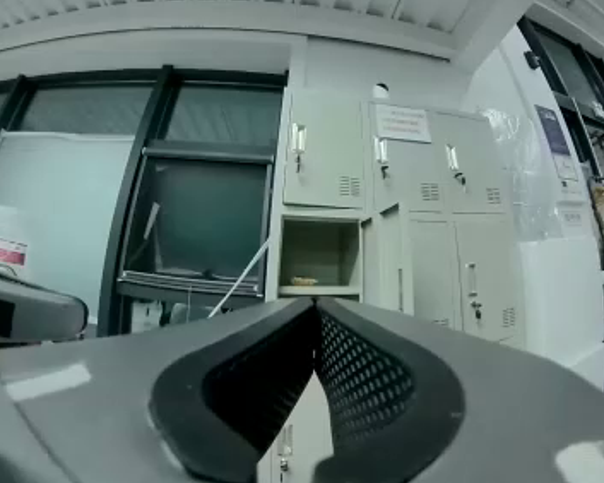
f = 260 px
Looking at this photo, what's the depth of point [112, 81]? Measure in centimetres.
That's 158.9 cm.
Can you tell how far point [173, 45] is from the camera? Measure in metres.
1.362 m.
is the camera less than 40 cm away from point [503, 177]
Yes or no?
No.
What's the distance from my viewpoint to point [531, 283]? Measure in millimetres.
782 mm, roughly.
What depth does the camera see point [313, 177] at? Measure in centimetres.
Around 77.3 cm.
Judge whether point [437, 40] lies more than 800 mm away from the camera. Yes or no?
Yes.
